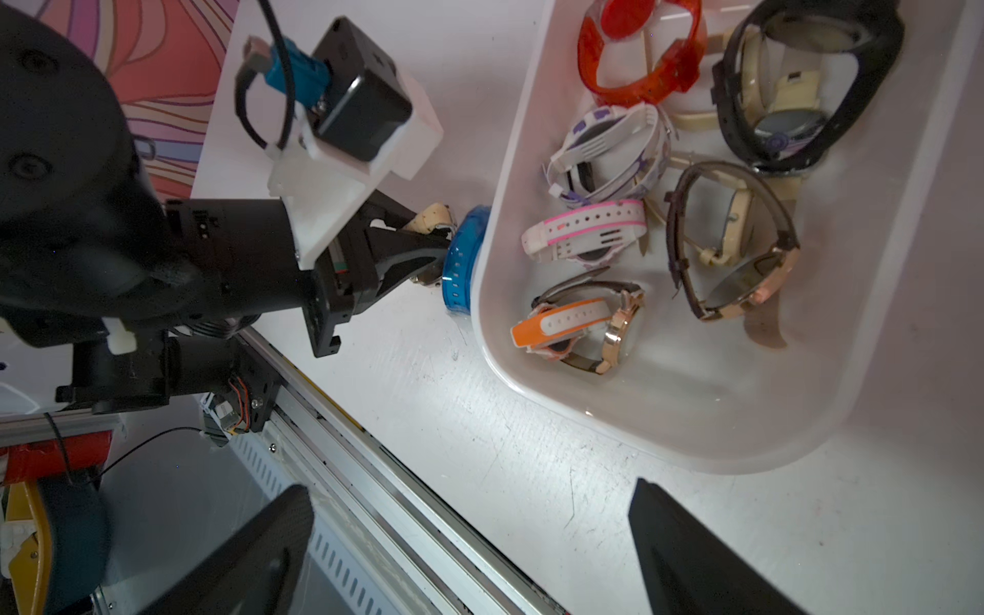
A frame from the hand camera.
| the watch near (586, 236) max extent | 7.0cm. |
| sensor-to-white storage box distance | 17.8cm. |
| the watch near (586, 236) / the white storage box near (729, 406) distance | 11.2cm. |
